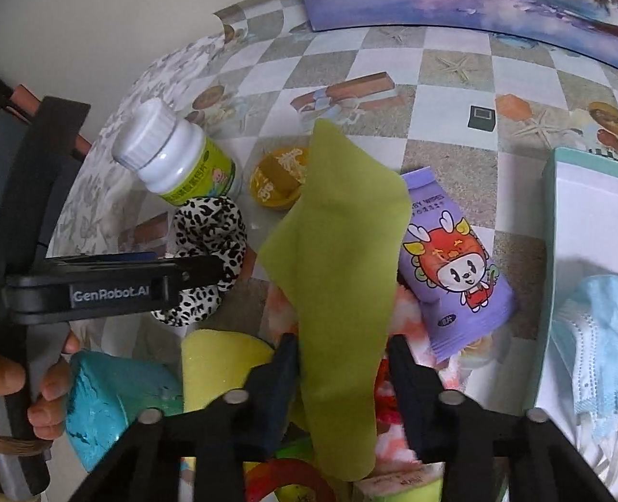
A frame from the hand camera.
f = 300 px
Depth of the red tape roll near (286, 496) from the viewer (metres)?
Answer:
0.125
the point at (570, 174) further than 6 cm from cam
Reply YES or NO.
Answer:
YES
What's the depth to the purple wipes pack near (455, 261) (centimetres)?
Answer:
13.1
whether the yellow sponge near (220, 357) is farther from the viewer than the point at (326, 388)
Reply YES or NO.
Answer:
YES
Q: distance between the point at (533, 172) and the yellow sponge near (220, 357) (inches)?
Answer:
8.8
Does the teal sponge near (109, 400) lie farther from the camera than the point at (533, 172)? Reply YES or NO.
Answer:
NO
